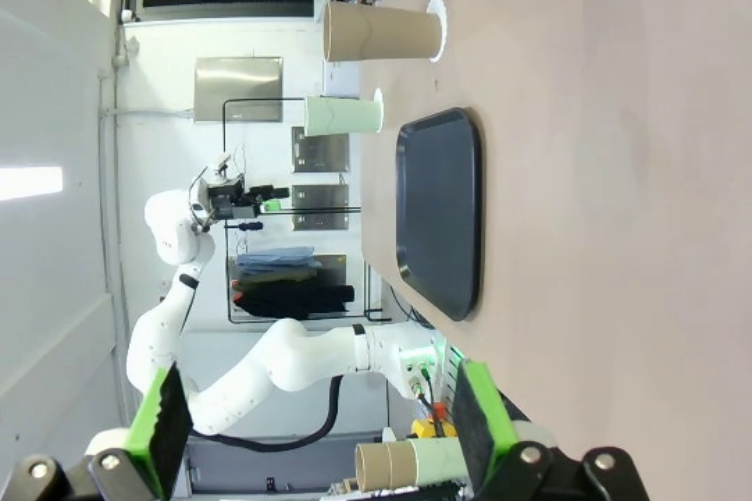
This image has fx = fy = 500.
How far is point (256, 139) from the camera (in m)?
4.38
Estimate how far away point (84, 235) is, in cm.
357.5
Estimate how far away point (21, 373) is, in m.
2.42
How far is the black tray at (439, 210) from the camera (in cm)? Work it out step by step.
Actual size ≈ 26.5 cm
Opposite edges: (439, 113), (439, 309)
Size in the image = 309 − 113 = 196 px
Distance from the camera = focal length × actual size ÷ size in the image = 500 × 26.5 ÷ 196 = 67.6 cm
